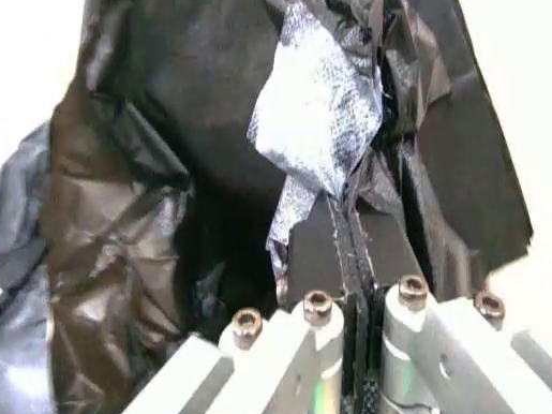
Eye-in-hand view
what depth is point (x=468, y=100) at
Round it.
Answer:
24 centimeters from the camera.
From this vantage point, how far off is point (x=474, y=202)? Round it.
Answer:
Point (x=474, y=202) sits about 26 centimeters away.
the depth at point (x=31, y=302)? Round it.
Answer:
21 centimeters.
